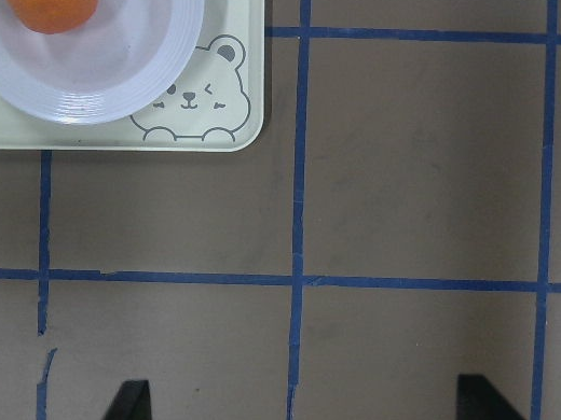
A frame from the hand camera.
sideways + vertical offset from gripper axis to the plate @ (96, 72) Answer: 0.172 m to the left, 0.151 m up
Tell me how much farther the gripper must advance to line up with the plate. Answer: 0.335 m
